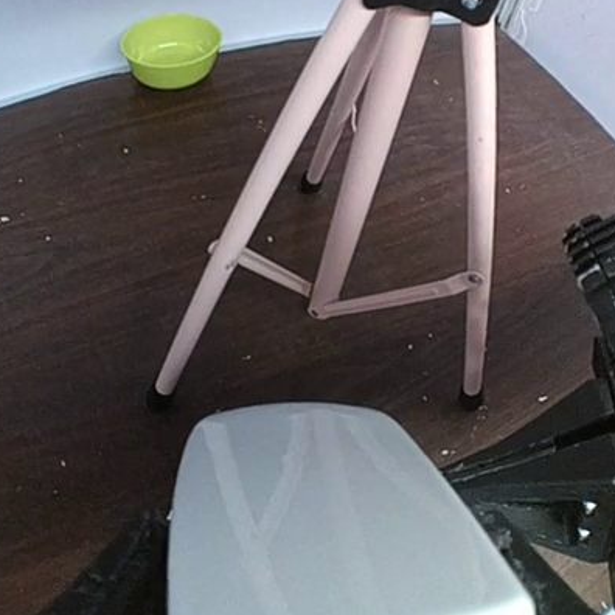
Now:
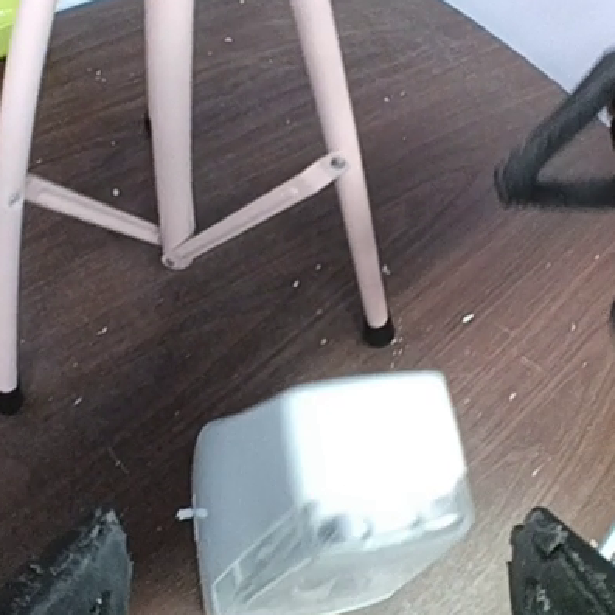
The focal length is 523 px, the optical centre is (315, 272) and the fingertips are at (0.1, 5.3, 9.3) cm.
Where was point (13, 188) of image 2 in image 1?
[232, 257]
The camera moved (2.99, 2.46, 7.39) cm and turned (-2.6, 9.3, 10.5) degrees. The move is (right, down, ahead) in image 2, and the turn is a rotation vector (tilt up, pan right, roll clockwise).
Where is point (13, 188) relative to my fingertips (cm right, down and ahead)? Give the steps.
In image 1: (232, 257)
Lens distortion: too large to triangulate
Depth ≈ 17.4 cm
Right of the camera ≈ -11.4 cm
Down from the camera ≈ -3.2 cm
From the fingertips = (right, down, depth) - fingertips = (-11.4, -3.2, 17.4) - (0.1, 5.3, 9.3) = (-11.5, -8.5, 8.1) cm
Would closing now pinch that exact spot? no
